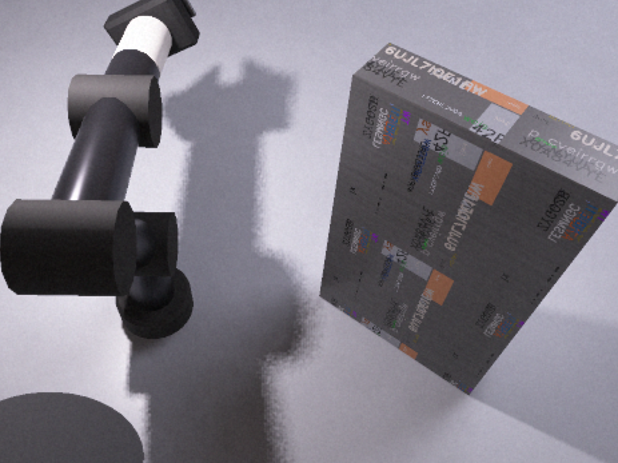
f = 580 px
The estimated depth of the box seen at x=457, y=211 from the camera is 45.0 cm.
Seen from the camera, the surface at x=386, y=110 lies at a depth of 42.7 cm.
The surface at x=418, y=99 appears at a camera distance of 41.2 cm.
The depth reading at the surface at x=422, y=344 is 60.4 cm.
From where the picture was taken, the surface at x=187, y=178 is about 77.3 cm away.
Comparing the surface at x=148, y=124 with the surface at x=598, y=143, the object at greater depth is the surface at x=148, y=124.
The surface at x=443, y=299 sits 53.2 cm from the camera.
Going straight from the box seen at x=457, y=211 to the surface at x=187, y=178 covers 42.9 cm.
